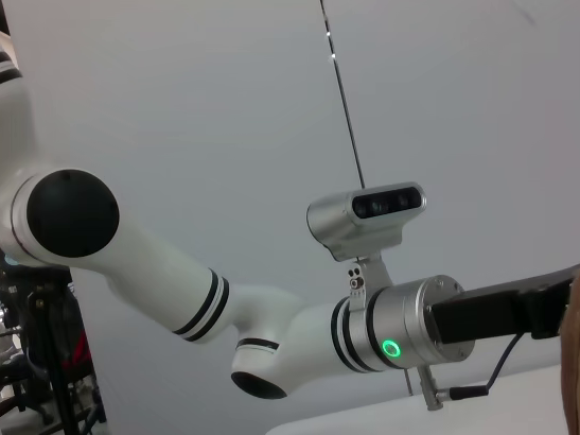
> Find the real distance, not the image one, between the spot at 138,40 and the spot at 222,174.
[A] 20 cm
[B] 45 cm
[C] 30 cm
A
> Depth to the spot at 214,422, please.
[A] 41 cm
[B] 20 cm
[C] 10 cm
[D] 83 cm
D
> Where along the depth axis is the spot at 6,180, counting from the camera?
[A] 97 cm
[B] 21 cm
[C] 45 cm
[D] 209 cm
C
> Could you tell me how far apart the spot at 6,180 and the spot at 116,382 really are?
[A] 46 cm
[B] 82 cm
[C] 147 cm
A
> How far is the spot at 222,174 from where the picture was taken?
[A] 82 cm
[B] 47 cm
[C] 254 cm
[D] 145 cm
A
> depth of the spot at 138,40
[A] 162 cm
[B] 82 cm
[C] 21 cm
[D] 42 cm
B
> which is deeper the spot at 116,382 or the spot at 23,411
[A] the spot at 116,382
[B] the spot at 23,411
B
